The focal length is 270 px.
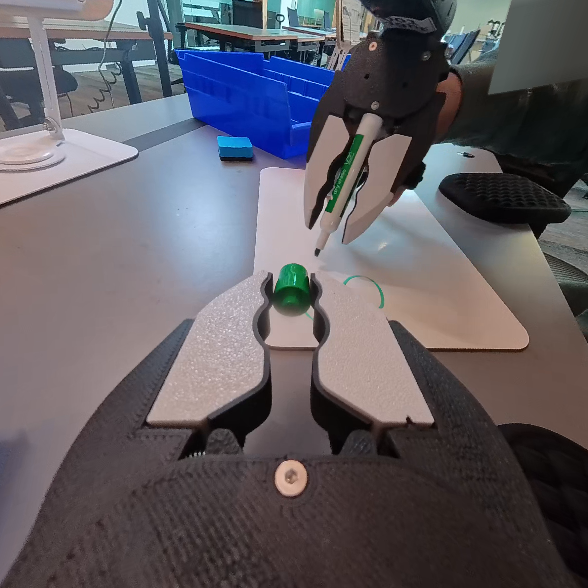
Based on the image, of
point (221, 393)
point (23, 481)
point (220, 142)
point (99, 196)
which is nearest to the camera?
point (221, 393)

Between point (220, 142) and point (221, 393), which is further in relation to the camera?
point (220, 142)

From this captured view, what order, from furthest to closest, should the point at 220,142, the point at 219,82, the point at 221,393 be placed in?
the point at 219,82
the point at 220,142
the point at 221,393

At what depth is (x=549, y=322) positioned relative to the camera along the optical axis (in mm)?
243

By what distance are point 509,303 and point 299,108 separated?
563 mm

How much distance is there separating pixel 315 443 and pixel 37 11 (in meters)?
0.472

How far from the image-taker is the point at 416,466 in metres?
0.056

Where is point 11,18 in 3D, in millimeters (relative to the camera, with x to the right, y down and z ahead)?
(-1165, -1133, 1105)

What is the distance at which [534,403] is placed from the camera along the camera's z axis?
18.6 cm

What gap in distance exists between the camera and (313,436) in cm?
15.6

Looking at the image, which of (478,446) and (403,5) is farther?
(403,5)

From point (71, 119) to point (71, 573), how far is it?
657 mm

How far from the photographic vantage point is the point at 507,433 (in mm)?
154

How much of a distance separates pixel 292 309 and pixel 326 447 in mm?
86

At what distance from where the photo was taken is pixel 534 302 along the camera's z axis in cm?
26.0

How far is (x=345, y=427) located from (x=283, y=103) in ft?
1.444

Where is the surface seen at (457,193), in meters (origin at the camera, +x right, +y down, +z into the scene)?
(0.236, -0.144, 0.393)

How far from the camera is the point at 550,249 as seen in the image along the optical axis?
1.781 metres

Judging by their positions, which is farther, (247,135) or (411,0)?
(247,135)

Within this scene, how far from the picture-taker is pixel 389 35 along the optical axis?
19.8cm

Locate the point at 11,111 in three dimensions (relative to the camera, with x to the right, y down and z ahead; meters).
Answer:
(-1.135, -0.730, 1.075)

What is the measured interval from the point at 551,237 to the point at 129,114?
250.2 cm

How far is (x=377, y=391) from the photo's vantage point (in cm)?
7.1
